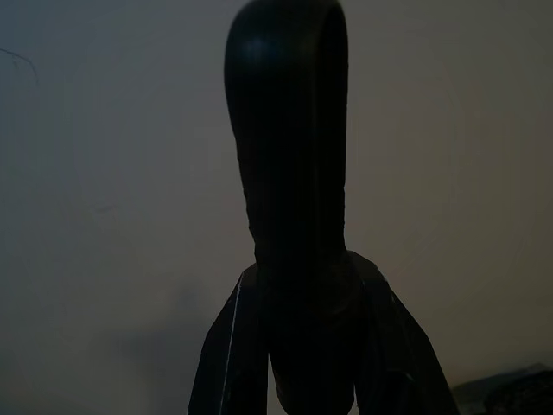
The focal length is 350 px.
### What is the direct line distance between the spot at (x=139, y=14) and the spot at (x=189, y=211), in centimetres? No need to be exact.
15

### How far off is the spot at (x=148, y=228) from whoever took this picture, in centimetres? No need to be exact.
30

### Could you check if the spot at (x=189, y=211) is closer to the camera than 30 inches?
Yep.

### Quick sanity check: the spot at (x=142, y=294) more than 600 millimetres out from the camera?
Nope.

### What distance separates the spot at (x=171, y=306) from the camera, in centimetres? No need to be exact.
35

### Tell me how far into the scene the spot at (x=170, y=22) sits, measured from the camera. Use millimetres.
219

